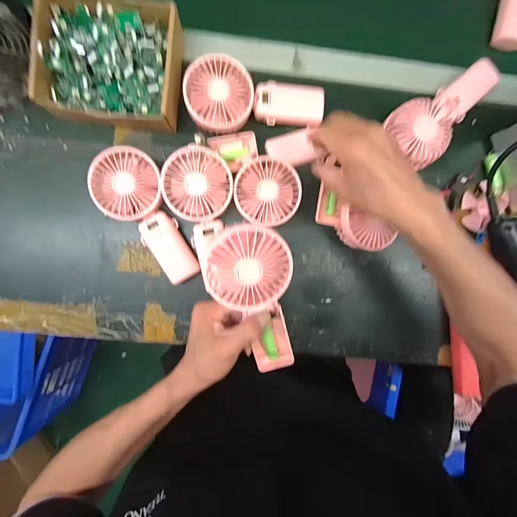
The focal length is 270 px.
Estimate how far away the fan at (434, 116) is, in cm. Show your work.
Edges: (399, 147), (499, 71)
Real size ≈ 17.7 cm
Apparent size = √((499 - 399)² + (147 - 71)²) = 126 px
Depth = focal length · real size / apparent size = 270 · 17.7 / 126 = 37.9 cm
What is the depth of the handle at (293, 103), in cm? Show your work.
Edges: (253, 101), (324, 107)
Real size ≈ 9.8 cm
Apparent size = √((324 - 253)² + (107 - 101)²) = 71 px
Depth = focal length · real size / apparent size = 270 · 9.8 / 71 = 37.3 cm
